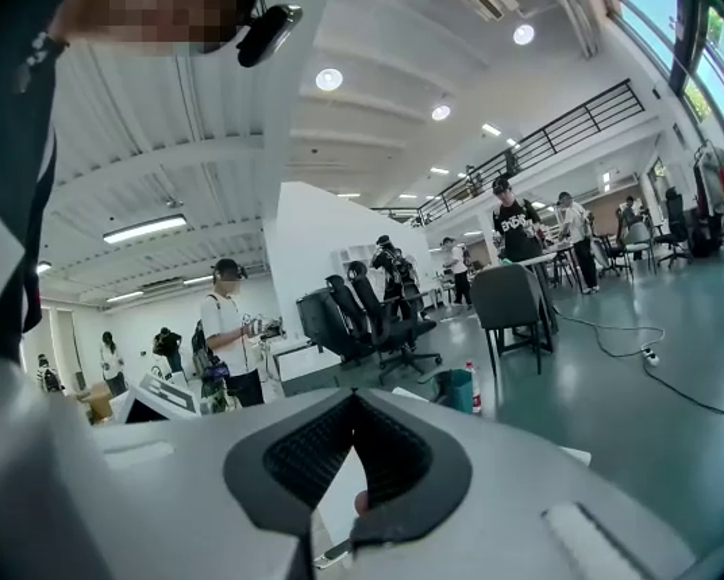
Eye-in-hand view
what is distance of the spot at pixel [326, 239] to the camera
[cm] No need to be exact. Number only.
386
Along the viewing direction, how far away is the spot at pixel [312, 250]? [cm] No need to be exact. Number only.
362
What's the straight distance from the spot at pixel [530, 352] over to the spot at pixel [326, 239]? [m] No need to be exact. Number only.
3.56
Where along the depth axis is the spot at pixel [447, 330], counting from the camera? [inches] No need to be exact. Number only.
111
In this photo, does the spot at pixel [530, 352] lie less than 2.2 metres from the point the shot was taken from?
Yes
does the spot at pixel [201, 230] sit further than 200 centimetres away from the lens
Yes
